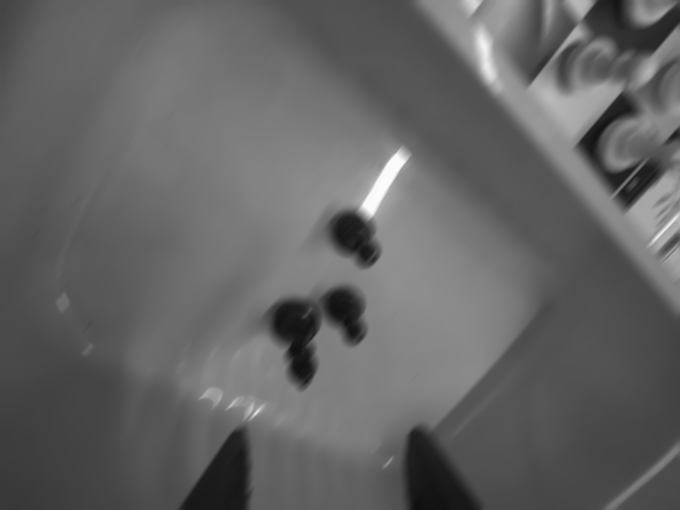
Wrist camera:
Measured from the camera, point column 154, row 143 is 11 cm away.
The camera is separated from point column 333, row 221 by 14 cm.
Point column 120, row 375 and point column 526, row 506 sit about 20 cm from each other.
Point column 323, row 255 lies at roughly 15 cm from the camera.
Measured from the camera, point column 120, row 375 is 14 cm away.
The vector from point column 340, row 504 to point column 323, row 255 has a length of 12 cm.
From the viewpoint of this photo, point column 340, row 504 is 18 cm away.
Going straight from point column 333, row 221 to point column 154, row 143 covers 7 cm.
